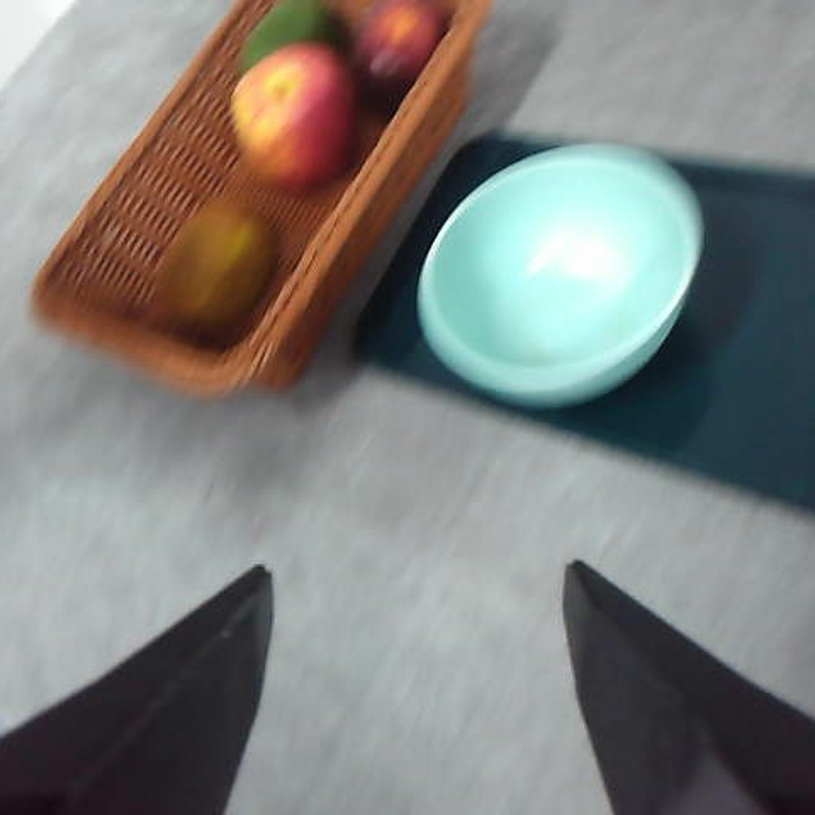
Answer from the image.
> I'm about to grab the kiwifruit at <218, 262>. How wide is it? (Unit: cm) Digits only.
5.8
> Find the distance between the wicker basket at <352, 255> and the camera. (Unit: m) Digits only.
0.429
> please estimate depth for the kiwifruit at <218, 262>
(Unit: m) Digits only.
0.431
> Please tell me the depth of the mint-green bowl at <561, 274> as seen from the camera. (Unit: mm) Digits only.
390
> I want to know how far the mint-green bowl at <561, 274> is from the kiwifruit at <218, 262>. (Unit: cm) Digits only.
19.0
